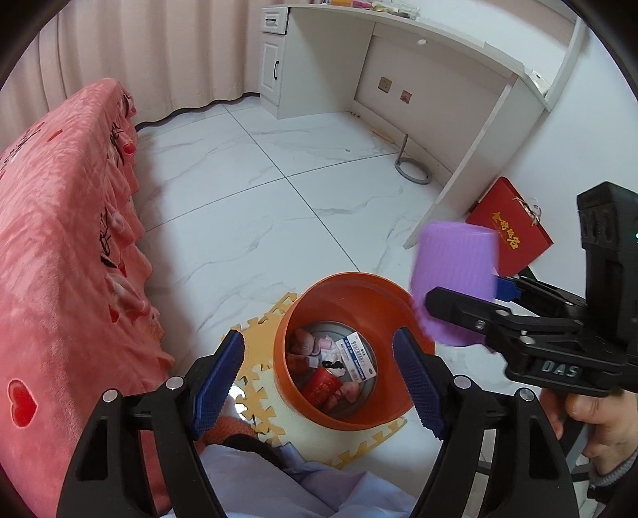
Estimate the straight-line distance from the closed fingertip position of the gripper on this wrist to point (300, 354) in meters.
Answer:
0.426

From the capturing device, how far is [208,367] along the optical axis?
8.4cm

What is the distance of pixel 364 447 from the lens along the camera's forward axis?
1.538 feet

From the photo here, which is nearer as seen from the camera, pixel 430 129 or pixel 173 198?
pixel 173 198

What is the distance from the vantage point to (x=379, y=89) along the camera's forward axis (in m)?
1.144

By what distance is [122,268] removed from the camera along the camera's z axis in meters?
0.392

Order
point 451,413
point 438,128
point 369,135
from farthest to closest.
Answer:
point 369,135
point 438,128
point 451,413

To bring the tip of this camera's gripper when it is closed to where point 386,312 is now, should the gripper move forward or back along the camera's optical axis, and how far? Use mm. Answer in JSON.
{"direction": "forward", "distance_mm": 295}

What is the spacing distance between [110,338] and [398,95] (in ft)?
5.212

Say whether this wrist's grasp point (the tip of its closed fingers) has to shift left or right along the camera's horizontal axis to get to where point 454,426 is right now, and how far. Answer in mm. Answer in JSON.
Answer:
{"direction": "right", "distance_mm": 42}

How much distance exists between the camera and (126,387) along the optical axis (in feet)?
0.740

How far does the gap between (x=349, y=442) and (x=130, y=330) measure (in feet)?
1.699

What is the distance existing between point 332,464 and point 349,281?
16.95 inches

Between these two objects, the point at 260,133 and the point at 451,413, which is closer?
the point at 451,413

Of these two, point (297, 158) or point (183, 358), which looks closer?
point (183, 358)

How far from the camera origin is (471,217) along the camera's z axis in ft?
3.146

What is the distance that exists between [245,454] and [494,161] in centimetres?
106.8

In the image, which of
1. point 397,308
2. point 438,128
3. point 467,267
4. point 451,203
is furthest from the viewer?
point 438,128

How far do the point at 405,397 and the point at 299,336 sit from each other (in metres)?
0.290

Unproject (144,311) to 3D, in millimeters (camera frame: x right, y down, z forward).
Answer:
(-329, 71, 382)

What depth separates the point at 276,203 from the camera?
2.864ft

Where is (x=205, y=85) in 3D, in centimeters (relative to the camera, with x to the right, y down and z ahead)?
(-69.0, -117.4, 106.2)

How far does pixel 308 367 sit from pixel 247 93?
175.7 centimetres

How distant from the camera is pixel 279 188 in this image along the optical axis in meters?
0.914

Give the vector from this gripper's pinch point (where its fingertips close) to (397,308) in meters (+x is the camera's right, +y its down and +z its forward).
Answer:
(0.132, 0.020, 0.254)

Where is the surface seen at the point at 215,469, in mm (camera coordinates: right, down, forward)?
(-144, 279, 244)

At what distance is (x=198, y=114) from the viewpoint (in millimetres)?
1171
